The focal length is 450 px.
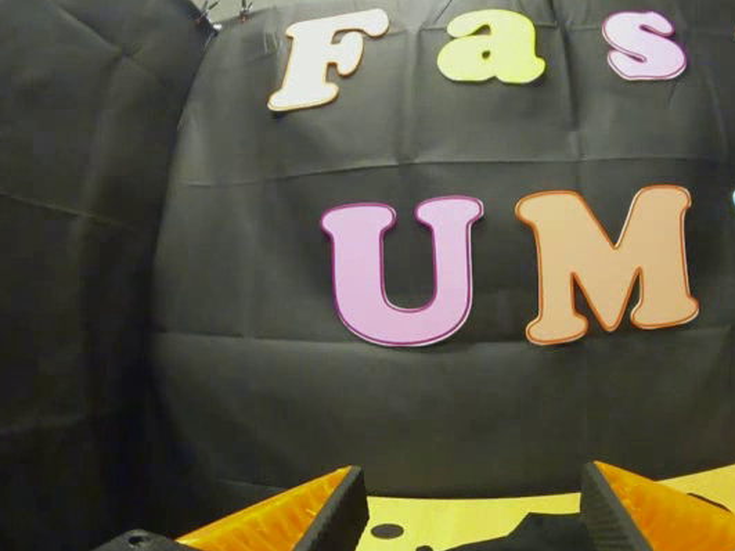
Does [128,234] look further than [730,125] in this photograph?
Yes

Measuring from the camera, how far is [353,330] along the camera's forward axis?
30.42 inches

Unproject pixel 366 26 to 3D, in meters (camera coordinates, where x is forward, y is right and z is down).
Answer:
(0.884, -0.040, -0.658)

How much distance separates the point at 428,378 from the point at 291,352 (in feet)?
0.845

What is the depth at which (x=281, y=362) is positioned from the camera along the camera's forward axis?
2.623 feet

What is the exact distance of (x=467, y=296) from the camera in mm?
715

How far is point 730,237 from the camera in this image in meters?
0.569

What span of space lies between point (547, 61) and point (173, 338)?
1.006 meters

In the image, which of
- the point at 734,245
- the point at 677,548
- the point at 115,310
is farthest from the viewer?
the point at 115,310

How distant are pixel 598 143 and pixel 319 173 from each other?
53.7 centimetres

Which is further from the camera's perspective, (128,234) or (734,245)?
(128,234)

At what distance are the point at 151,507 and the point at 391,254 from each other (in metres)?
0.777

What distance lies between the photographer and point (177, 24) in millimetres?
873

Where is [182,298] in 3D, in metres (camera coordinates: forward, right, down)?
(0.881, -0.402, 0.057)

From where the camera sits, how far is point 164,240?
92.1 centimetres

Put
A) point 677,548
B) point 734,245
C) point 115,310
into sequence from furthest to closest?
point 115,310 > point 734,245 > point 677,548

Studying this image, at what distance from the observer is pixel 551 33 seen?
72.6cm

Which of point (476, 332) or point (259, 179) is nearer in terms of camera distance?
point (476, 332)

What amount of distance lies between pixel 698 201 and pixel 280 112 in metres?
0.875

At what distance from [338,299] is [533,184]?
0.416 metres

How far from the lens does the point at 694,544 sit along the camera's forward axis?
0.064 m

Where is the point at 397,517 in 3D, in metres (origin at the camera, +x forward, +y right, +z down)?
(0.626, 0.024, 0.453)

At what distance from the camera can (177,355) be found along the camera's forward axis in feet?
2.832
